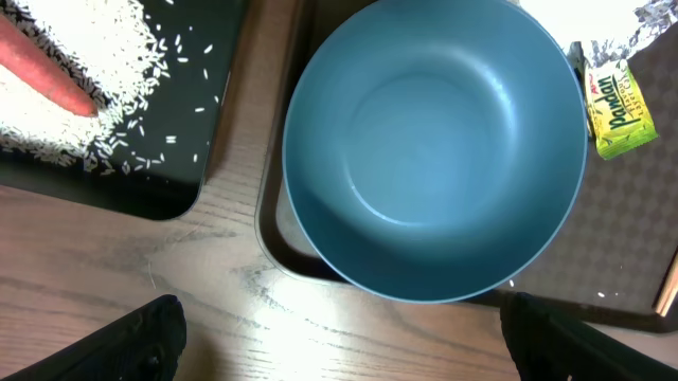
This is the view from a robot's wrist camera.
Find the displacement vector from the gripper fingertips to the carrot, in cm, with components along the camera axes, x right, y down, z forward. (-19.3, -11.5, 11.4)
